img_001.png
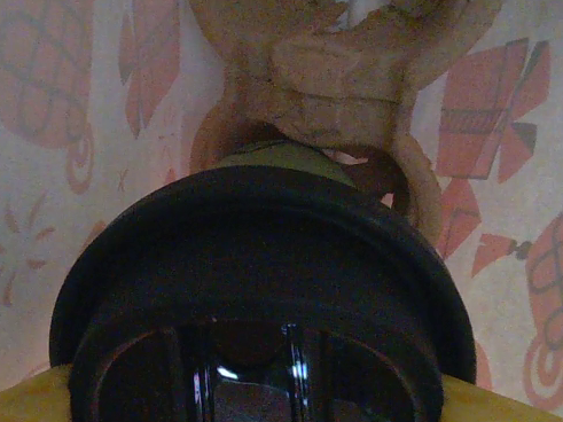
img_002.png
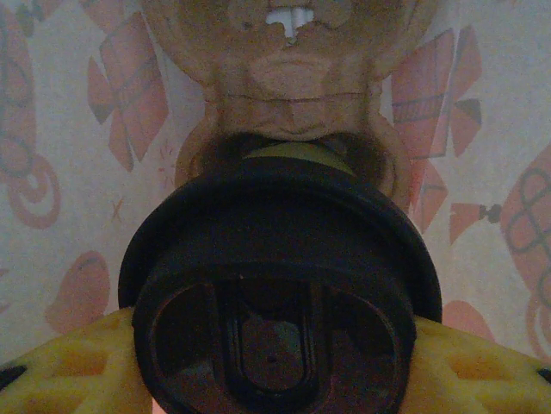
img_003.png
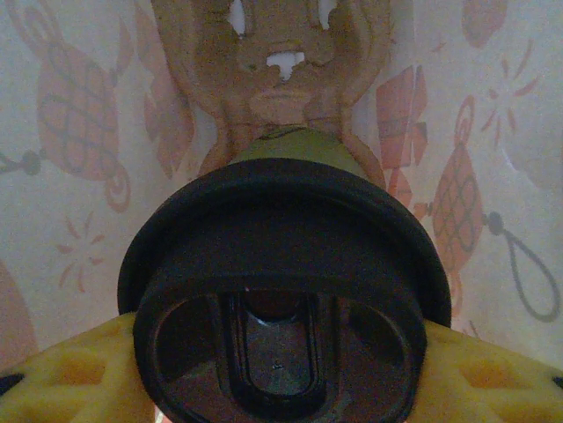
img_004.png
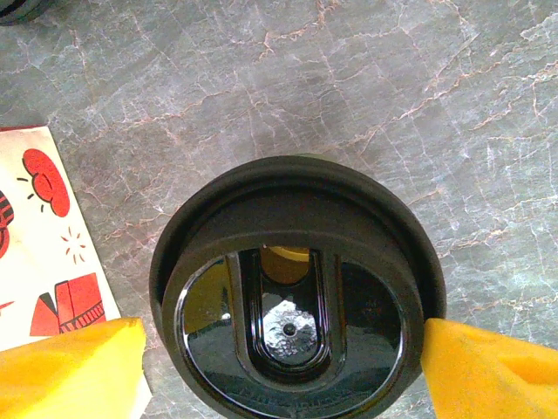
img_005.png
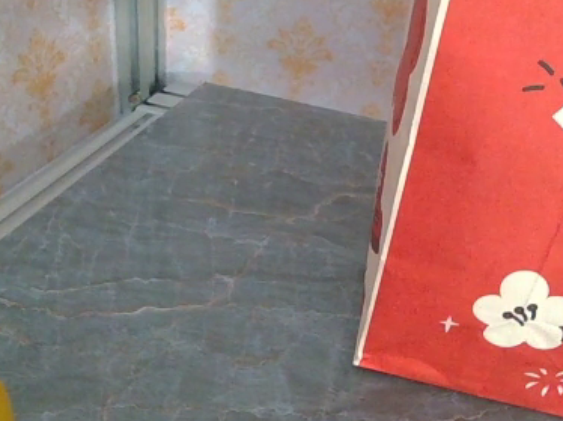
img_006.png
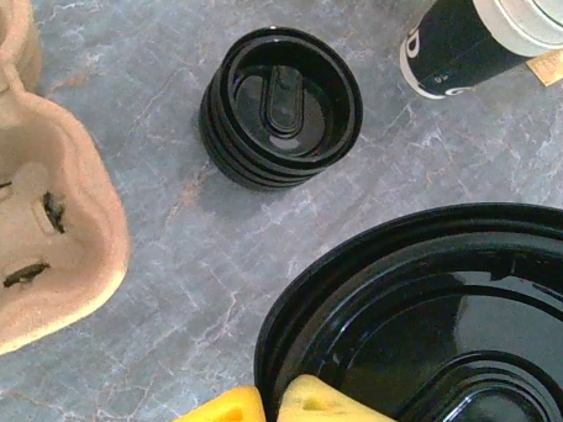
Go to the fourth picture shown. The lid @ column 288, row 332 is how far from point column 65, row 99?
19.5 cm

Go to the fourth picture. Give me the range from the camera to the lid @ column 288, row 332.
9.9 cm

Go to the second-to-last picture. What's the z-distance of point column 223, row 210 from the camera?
35.8 cm

